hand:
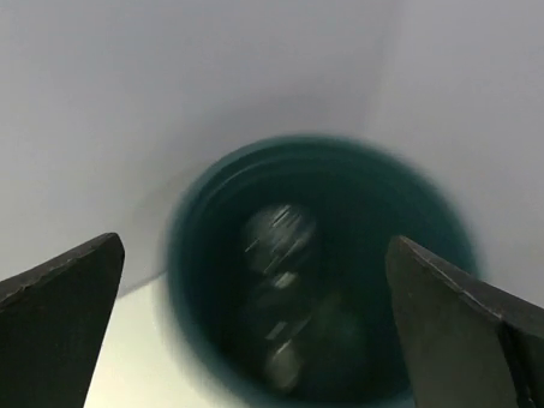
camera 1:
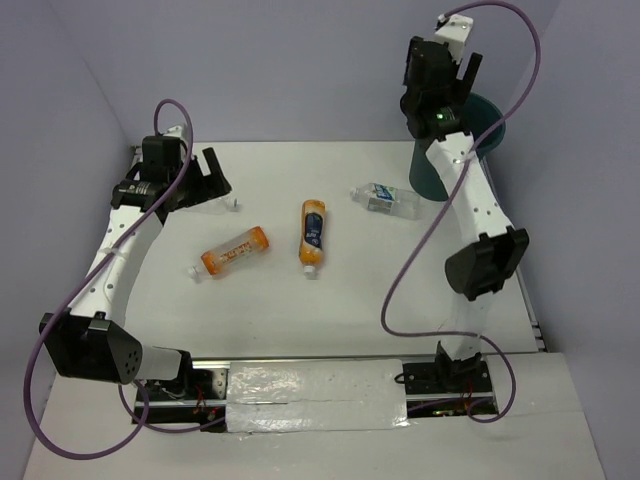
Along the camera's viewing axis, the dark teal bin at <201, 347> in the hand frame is 30 cm out.
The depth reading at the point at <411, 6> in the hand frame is 46 cm.
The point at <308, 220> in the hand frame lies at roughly 46 cm from the camera.
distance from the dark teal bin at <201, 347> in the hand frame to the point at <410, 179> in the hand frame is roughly 21 cm
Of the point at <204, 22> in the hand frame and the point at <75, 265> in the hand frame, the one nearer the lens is the point at <75, 265> in the hand frame.
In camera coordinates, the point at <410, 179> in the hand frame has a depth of 38 cm.
